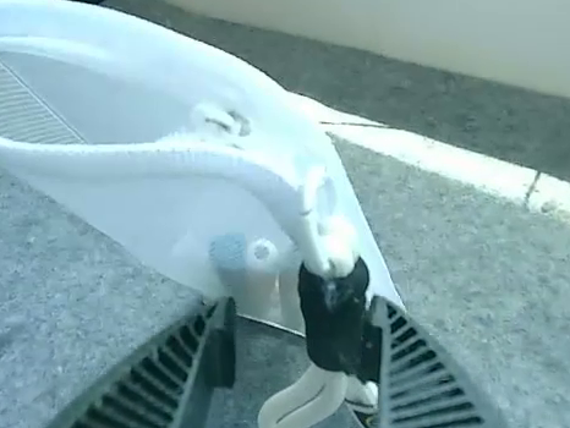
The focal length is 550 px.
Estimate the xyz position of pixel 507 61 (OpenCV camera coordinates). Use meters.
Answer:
(0.183, -0.126, 0.458)

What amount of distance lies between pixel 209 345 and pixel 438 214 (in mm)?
275

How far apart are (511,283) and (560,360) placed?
0.052 m

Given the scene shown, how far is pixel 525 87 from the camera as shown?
1.508 feet

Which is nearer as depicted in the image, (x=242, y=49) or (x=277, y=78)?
(x=277, y=78)

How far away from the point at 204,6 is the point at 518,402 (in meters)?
0.552

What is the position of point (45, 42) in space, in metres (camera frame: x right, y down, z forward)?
(-0.068, -0.049, 0.156)

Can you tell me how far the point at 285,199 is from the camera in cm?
12.1

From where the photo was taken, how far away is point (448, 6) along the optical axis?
0.461m

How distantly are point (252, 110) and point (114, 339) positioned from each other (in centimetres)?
23.4

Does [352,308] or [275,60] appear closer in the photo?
[352,308]

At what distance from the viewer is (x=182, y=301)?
333 millimetres

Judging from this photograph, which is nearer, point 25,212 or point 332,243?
point 332,243

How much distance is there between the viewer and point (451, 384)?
0.320ft

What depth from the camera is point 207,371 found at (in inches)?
4.43

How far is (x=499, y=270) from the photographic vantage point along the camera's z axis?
323 millimetres

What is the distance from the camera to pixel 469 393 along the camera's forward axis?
0.312 feet

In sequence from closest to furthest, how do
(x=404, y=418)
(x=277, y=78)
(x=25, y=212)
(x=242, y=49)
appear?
(x=404, y=418) → (x=25, y=212) → (x=277, y=78) → (x=242, y=49)

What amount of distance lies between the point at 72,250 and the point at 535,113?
360mm

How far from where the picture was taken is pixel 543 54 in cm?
43.5

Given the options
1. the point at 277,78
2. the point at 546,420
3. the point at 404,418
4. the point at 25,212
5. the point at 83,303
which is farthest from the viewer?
the point at 277,78

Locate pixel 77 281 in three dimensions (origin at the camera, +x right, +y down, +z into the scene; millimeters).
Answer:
(-135, 44, 358)

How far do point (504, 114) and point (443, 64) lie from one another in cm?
8.7
